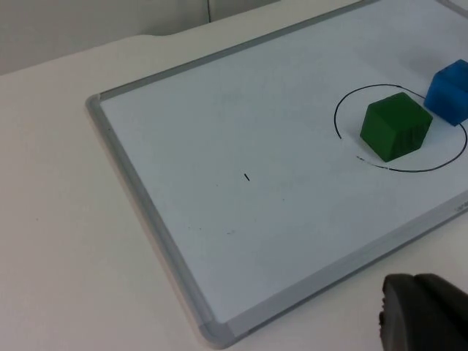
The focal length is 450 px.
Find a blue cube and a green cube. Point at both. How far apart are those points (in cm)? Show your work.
Blue cube: pixel (447, 91), depth: about 51.1 cm
Green cube: pixel (395, 126), depth: about 47.7 cm
Gap across the image: about 8.4 cm
Depth gap = 51.1 - 47.7 = 3.4 cm
Total distance = sqrt(gap across the image^2 + depth gap^2) = sqrt(8.4^2 + 3.4^2) = 9.1 cm
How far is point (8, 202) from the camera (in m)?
0.50
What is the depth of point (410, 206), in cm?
47.0
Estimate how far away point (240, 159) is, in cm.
52.7
